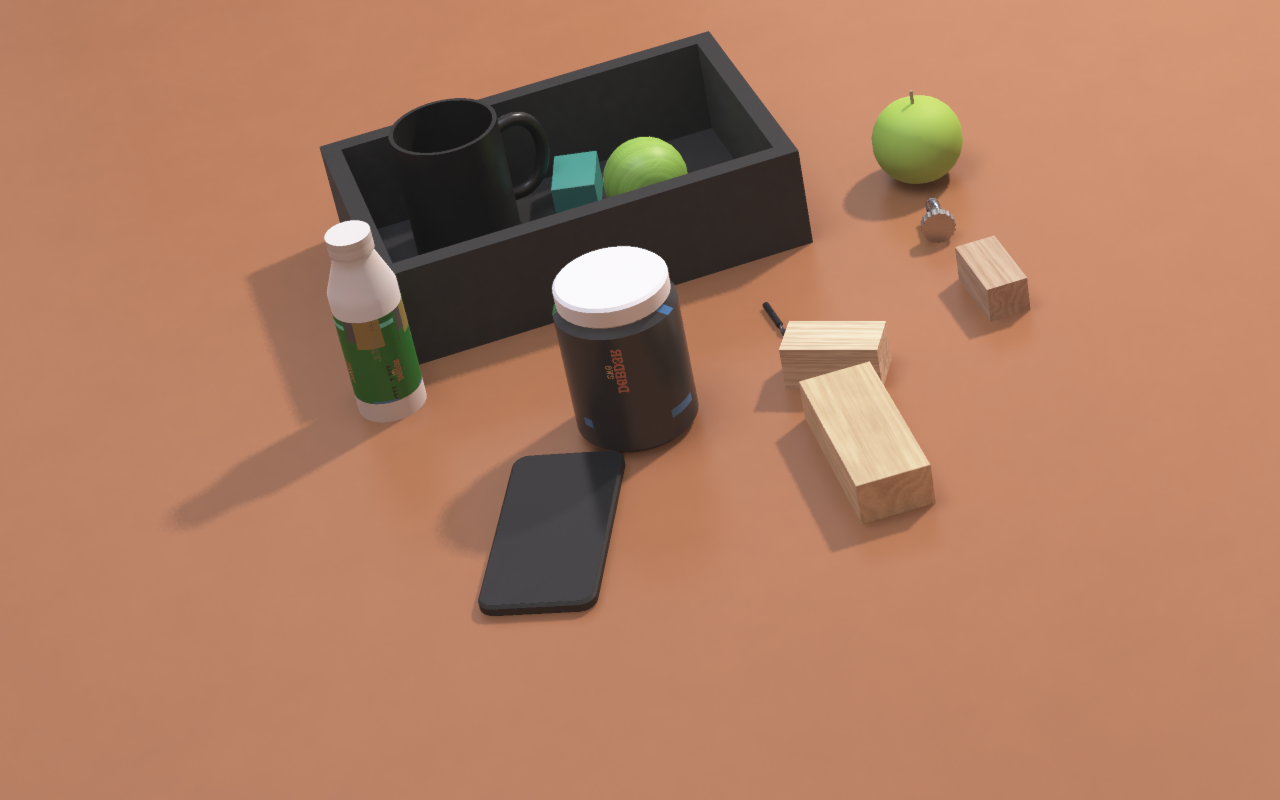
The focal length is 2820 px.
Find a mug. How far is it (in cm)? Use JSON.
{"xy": [460, 170], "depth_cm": 195.6}
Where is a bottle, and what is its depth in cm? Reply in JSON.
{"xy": [372, 326], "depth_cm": 182.8}
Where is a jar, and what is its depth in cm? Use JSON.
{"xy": [624, 349], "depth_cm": 174.4}
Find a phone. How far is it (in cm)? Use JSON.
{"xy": [553, 534], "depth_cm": 172.8}
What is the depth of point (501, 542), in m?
1.730
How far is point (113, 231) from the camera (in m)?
2.141
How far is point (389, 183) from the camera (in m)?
2.055
